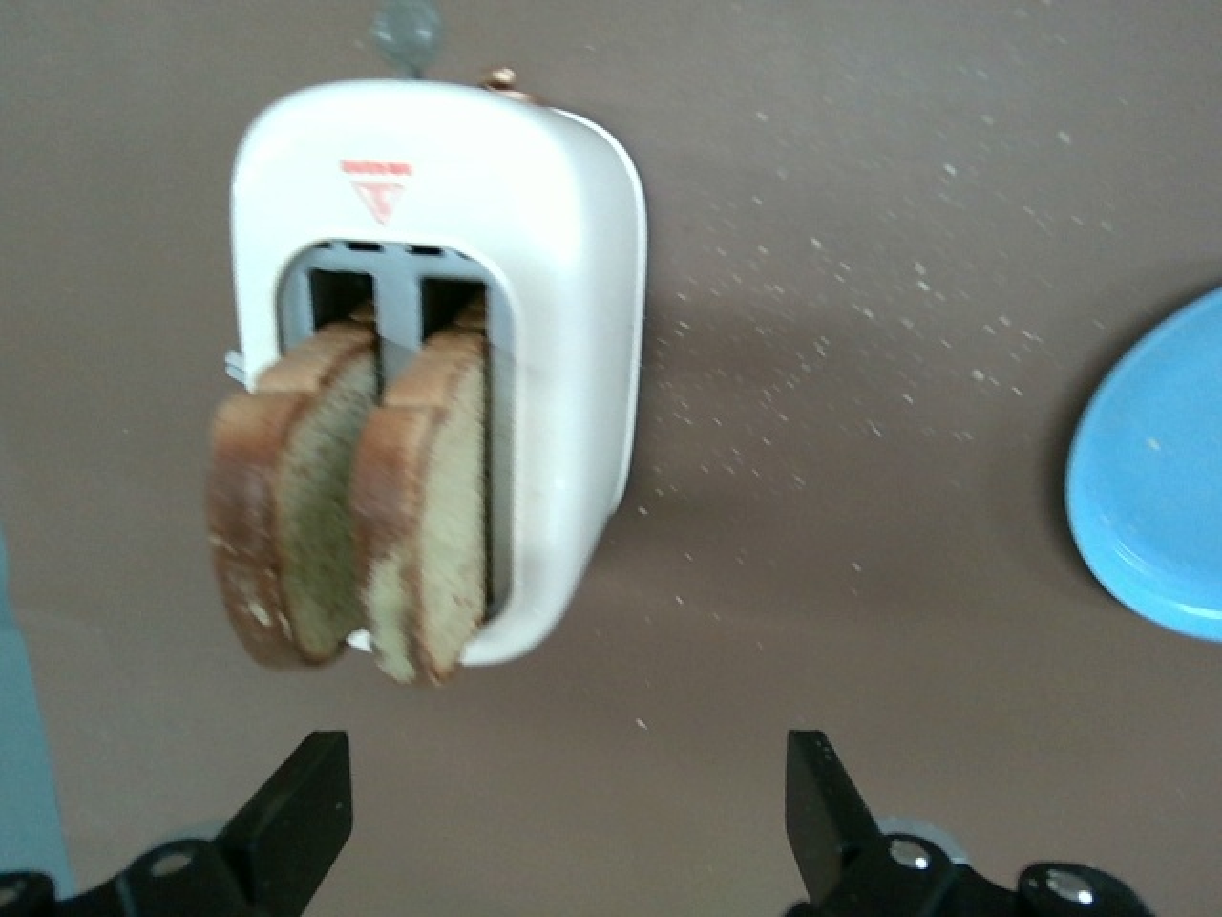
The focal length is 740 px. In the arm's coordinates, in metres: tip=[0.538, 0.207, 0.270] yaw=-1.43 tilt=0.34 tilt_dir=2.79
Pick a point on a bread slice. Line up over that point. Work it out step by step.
Bread slice: pixel (281, 438)
Going straight down, the gripper lands at: (679, 392)
Offset right in the image ~ -0.095 m
Offset up in the image ~ 0.048 m, ignoring height (the point only appears below the landing spot because of the viewpoint)
Image right, in the arm's axes = (cos(yaw), sin(yaw)) = (cos(-1.43), sin(-1.43)) = (0.140, -0.990)
Image up, in the arm's axes = (-sin(yaw), cos(yaw)) = (0.990, 0.140)
Move = offset right * image right + offset up * image up = -0.095 * (0.140, -0.990) + 0.048 * (0.990, 0.140) = (0.034, 0.101) m
Goal = tip + move = (0.538, 0.207) + (0.034, 0.101) = (0.572, 0.308) m
Length of the move = sqrt(0.034**2 + 0.101**2) = 0.107 m
Lined up before the move (within 0.02 m)? 0.107 >= 0.02, so no
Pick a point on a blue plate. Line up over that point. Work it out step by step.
Blue plate: pixel (1142, 482)
Going straight down, the gripper lands at: (679, 392)
Offset right in the image ~ 0.246 m
Offset up in the image ~ -0.039 m
Image right, in the arm's axes = (cos(yaw), sin(yaw)) = (cos(-1.43), sin(-1.43)) = (0.140, -0.990)
Image up, in the arm's axes = (-sin(yaw), cos(yaw)) = (0.990, 0.140)
Move = offset right * image right + offset up * image up = 0.246 * (0.140, -0.990) + (-0.039) * (0.990, 0.140) = (-0.004, -0.249) m
Goal = tip + move = (0.538, 0.207) + (-0.004, -0.249) = (0.534, -0.042) m
Length of the move = sqrt((-0.004)**2 + (-0.249)**2) = 0.249 m
Lined up before the move (within 0.02 m)? 0.249 >= 0.02, so no
